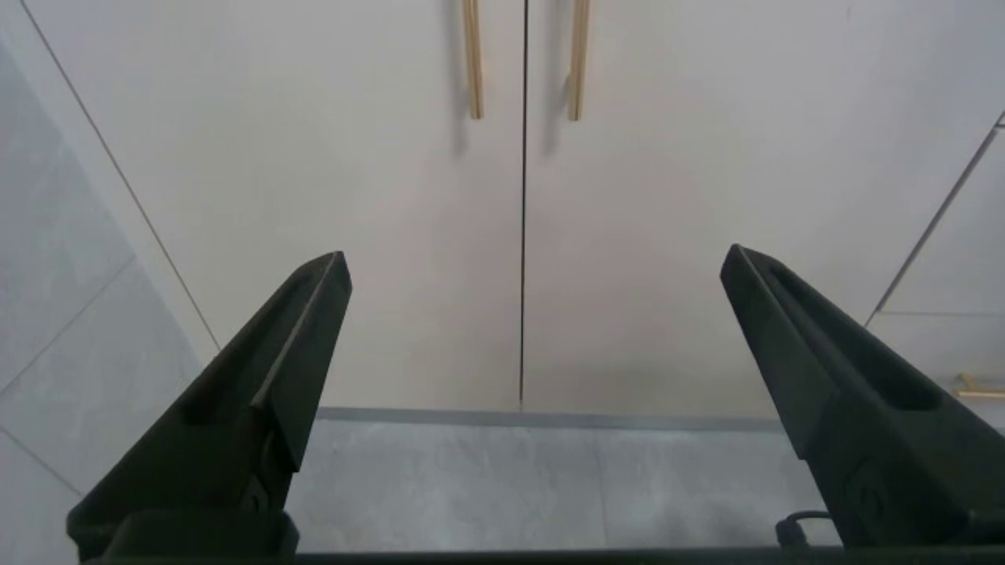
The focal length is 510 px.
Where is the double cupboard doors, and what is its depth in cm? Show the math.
Pixel: (660, 236)
Edges: (143, 208), (936, 208)
Size in pixels = 936 - 143 = 793 px
Actual size ≈ 81.1 cm
Depth = focal length * actual size / size in pixels = 510 * 81.1 / 793 = 52.2 cm
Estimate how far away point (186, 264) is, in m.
0.579
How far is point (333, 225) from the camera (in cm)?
53.8
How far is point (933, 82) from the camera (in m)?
0.421
